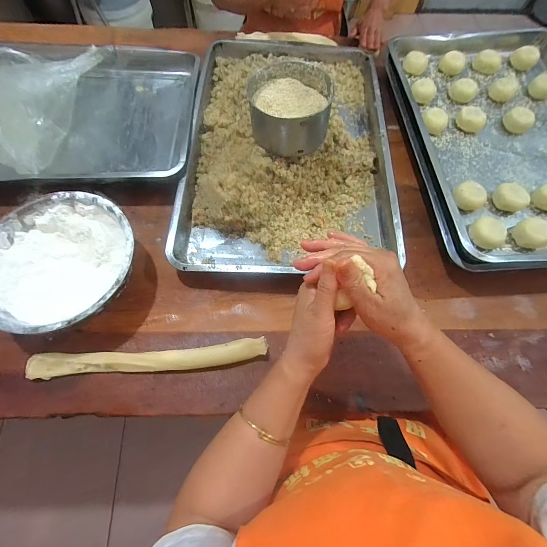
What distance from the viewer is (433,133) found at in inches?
23.74

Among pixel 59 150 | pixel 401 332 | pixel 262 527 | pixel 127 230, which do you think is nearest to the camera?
pixel 262 527

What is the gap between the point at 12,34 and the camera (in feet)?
2.331

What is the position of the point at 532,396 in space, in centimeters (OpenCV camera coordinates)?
(40.0, 18.9, 44.9)

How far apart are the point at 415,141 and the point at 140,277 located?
58.3 centimetres

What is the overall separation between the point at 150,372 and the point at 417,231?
52.0 centimetres

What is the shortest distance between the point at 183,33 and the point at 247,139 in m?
0.485

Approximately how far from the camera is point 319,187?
1.806 ft

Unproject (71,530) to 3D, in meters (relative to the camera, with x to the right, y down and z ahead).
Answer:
(-0.640, 0.815, 0.922)

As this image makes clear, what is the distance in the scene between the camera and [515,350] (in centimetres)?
47.5

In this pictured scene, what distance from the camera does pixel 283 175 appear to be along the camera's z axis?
505mm

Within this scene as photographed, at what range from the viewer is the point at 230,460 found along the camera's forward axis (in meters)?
0.289

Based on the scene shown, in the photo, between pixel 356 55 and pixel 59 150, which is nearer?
pixel 59 150

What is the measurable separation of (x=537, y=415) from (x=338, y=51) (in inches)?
31.75

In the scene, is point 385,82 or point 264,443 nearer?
point 264,443

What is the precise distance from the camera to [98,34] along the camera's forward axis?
75.0 centimetres

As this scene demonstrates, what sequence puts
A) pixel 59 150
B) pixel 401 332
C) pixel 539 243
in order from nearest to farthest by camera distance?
pixel 401 332 < pixel 539 243 < pixel 59 150

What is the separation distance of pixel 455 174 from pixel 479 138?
13.4cm

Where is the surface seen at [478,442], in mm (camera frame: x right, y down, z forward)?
(207, 170, 293)

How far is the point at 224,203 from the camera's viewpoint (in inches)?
19.00

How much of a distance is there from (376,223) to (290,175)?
0.184 m

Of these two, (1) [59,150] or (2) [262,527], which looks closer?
(2) [262,527]

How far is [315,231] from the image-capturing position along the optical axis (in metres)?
0.528
